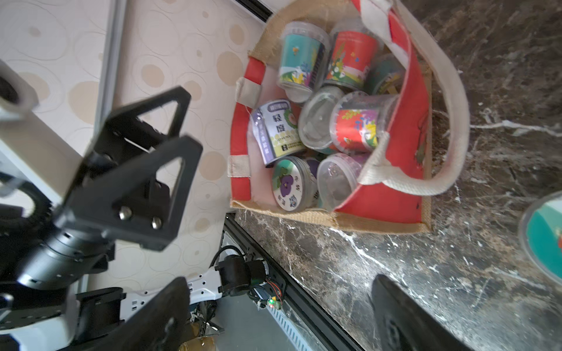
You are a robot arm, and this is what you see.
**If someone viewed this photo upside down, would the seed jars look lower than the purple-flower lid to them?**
yes

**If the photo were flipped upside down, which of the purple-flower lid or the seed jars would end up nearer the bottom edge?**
the seed jars

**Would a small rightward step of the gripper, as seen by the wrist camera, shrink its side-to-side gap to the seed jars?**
yes

